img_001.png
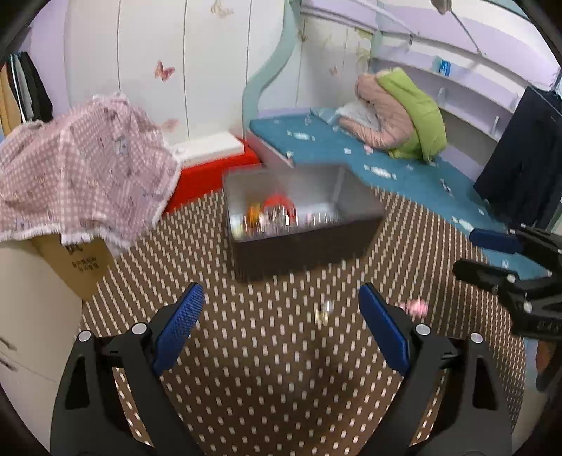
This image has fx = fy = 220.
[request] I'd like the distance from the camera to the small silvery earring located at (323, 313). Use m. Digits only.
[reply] 0.175
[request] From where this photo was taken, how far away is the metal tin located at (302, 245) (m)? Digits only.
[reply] 0.175
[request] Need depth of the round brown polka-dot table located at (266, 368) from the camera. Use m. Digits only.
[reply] 0.142
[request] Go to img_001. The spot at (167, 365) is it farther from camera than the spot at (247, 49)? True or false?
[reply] false
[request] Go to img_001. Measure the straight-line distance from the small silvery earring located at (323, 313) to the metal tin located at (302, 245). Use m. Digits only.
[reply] 0.063
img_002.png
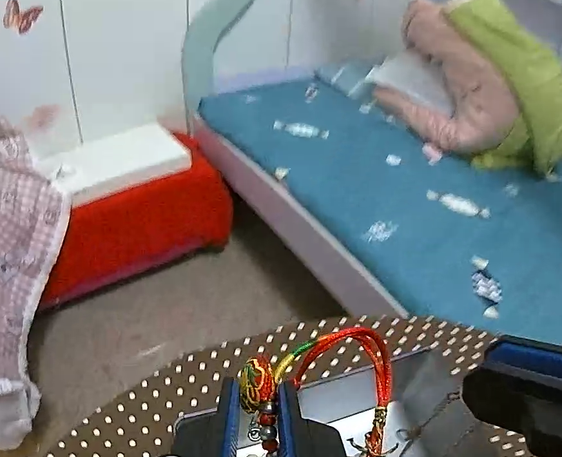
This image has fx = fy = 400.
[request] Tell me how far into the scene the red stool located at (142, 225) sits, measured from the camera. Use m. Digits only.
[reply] 1.088
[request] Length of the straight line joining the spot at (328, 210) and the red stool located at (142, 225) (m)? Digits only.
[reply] 0.545
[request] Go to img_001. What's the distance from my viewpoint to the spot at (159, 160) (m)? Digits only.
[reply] 0.923
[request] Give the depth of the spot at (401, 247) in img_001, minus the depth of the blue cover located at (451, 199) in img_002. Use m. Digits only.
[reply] -0.717
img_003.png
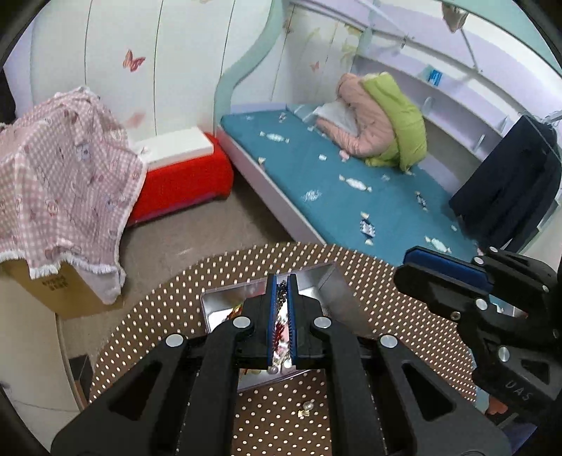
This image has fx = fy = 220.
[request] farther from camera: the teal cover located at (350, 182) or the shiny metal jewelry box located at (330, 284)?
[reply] teal cover
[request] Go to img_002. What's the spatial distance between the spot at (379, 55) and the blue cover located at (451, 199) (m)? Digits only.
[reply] 0.972
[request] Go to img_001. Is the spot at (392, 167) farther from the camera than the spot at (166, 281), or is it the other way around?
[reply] spot at (392, 167)
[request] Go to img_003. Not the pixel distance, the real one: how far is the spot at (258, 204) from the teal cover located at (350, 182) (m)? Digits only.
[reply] 0.615
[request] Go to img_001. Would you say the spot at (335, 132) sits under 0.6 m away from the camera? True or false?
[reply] false
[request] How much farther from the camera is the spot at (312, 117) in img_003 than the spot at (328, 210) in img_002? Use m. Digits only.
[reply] 0.442
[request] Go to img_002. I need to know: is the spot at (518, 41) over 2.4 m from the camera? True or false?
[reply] false
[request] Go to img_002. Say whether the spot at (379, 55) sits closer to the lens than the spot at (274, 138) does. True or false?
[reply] false
